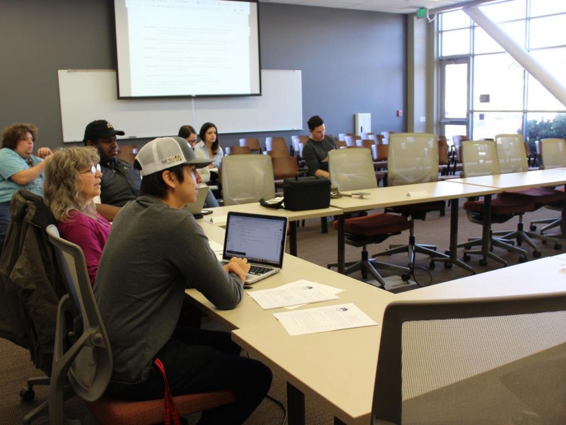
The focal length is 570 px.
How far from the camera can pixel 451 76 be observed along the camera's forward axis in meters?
12.1

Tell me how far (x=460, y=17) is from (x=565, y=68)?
2603 mm

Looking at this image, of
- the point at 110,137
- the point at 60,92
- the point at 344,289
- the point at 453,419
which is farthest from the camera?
the point at 60,92

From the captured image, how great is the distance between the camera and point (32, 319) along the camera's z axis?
2.17 m

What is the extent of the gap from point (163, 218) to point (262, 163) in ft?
9.46

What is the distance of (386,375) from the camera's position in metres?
1.04

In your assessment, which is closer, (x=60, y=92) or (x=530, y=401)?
(x=530, y=401)

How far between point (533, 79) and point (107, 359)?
10737 mm

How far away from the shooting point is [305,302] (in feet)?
6.68

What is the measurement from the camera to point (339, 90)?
11.3m

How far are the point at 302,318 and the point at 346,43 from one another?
10200mm

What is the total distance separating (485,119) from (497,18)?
1.97 metres

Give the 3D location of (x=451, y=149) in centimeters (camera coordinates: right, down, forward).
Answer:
(289, -108, 973)

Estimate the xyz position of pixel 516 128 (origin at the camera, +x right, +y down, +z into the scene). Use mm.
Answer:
(4577, -1651, 11143)

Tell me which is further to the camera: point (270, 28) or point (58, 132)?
point (270, 28)

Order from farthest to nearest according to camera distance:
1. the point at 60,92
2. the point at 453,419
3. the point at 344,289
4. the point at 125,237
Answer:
the point at 60,92, the point at 344,289, the point at 125,237, the point at 453,419

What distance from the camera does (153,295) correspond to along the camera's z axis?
179cm

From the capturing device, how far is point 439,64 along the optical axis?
12.2 metres

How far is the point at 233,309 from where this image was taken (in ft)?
6.57

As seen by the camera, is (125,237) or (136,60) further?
(136,60)

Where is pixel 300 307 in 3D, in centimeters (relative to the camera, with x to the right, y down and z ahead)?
(6, 33, 200)

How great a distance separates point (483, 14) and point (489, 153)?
613 cm

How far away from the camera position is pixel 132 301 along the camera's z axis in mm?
1769
